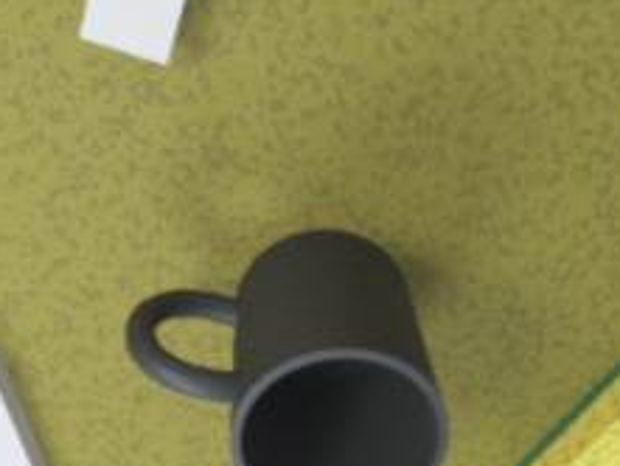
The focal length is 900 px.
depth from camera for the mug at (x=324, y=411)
I'd say 331 mm.
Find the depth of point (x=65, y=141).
308 mm.
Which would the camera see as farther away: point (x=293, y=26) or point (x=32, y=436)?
Point (x=32, y=436), it's more distant.
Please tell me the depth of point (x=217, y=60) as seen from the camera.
299 mm or so.
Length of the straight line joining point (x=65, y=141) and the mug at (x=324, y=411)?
Estimated: 133 mm.
